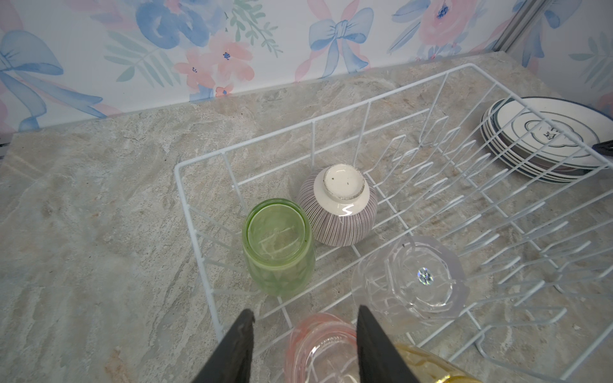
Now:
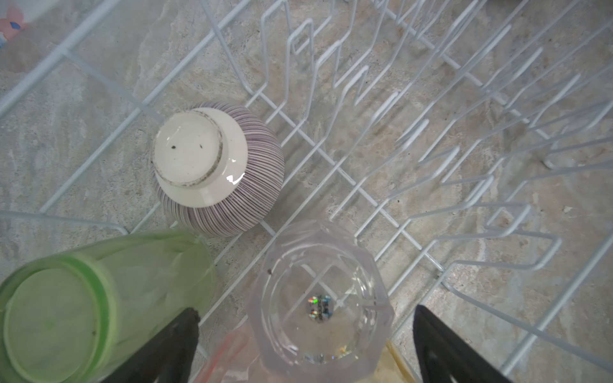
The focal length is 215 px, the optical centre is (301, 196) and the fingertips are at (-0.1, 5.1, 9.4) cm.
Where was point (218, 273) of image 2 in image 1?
[311, 271]
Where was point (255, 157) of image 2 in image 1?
[371, 201]
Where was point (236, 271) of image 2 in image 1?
[318, 277]
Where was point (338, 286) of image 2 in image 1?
[436, 269]
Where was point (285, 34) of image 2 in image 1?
[382, 149]
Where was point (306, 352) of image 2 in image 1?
[417, 296]
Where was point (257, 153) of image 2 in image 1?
[372, 199]
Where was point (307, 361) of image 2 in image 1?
[417, 301]
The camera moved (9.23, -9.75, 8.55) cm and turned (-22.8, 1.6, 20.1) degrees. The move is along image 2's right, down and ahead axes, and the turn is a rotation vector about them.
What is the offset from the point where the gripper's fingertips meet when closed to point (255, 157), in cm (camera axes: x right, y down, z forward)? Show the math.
Match in image 1: (371, 201)
Lens distortion: small
Corrected for the turn = (371, 201) rotated by (22.8, -1.6, -20.1) degrees = (352, 87)
Shift in x = 352 - 255 = 97 px
Pixels from centre = 352 - 301 = 51 px
Depth = (focal length * move right - pixels from centre * move ahead) / shift = (215 * 9.23 - 51 * 8.55) / 97 = (1984.45 - 436.05) / 97 = 1548.4 / 97 = 16.0 cm
Right of the camera ≈ -3.4 cm
Down from the camera ≈ -2.7 cm
From the fingertips = (right, down, depth) - fingertips = (-3.4, -2.7, 16.0) - (-0.1, 5.1, 9.4) = (-3.3, -7.8, 6.6) cm
Is that point where the fingertips would close? no
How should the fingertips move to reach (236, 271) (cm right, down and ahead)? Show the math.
Match in image 1: (318, 277)
Lens distortion: small
Corrected for the turn = (318, 277) rotated by (22.8, -1.6, -20.1) degrees = (322, 181)
Shift in y = 181 - 271 = -90 px
Pixels from centre = 181 - 196 = -15 px
Depth = (focal length * move down - pixels from centre * move ahead) / shift = (215 * (-9.75) - (-15) * 8.55) / (-90) = (-2096.25 - (-128.25)) / (-90) = -1968 / (-90) = 21.9 cm
Right of the camera ≈ -6.7 cm
Down from the camera ≈ 7.2 cm
From the fingertips = (right, down, depth) - fingertips = (-6.7, 7.2, 21.9) - (-0.1, 5.1, 9.4) = (-6.6, 2.1, 12.5) cm
Is that point where the fingertips would close? no
